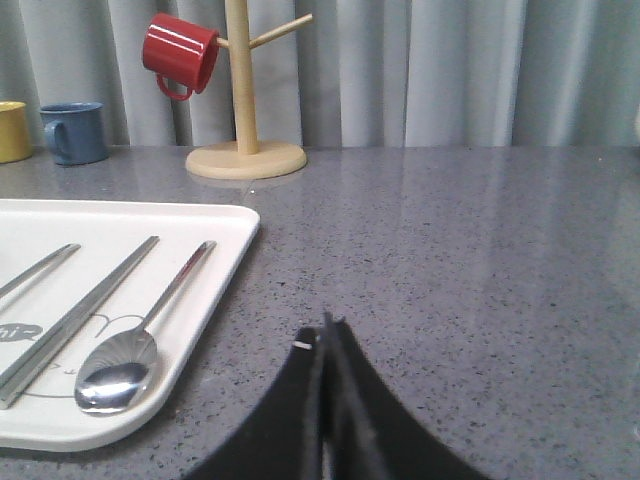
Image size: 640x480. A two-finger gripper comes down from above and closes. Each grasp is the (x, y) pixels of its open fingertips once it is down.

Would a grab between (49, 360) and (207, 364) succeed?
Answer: No

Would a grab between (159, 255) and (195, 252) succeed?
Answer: No

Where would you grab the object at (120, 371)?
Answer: [[139, 309], [187, 307]]

